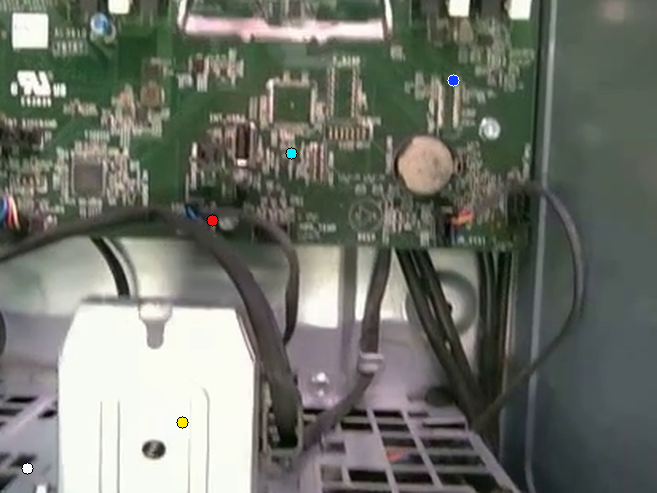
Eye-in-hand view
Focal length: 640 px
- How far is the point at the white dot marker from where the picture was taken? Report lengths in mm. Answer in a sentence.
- The scene depth at the point at the white dot marker is 178 millimetres.
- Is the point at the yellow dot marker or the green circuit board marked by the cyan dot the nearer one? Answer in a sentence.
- Depth-wise, of the point at the yellow dot marker and the green circuit board marked by the cyan dot, the nearer is the point at the yellow dot marker.
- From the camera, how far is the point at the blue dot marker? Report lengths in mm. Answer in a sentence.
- The point at the blue dot marker lies at roughly 230 millimetres from the camera.
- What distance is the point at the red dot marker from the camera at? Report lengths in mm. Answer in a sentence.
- The depth of the point at the red dot marker is 230 millimetres.
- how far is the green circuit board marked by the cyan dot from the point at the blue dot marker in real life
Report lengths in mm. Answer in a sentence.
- The point at the blue dot marker and the green circuit board marked by the cyan dot are 65 millimetres apart.
